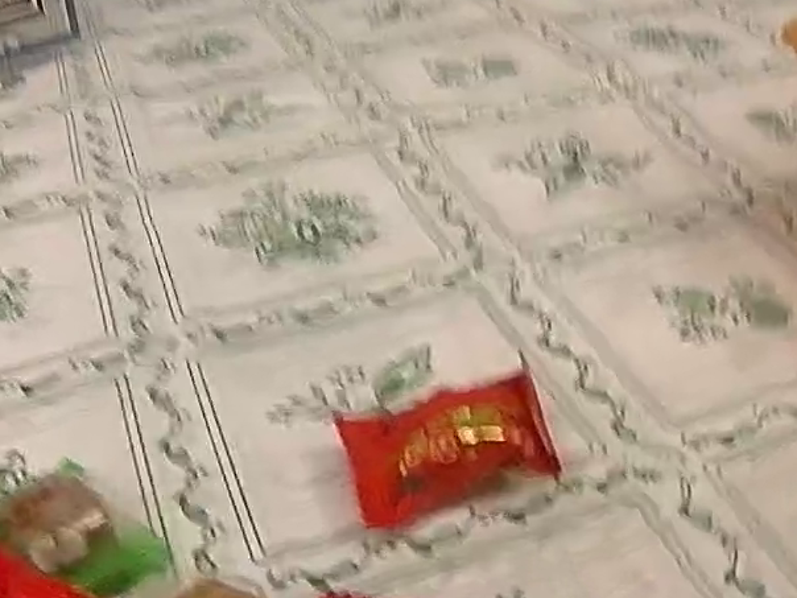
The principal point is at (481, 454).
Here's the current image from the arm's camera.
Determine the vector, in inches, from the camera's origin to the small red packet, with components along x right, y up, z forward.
(0.0, -0.3, 8.3)
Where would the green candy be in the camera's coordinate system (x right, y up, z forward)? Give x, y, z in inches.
(-3.0, -1.0, 7.5)
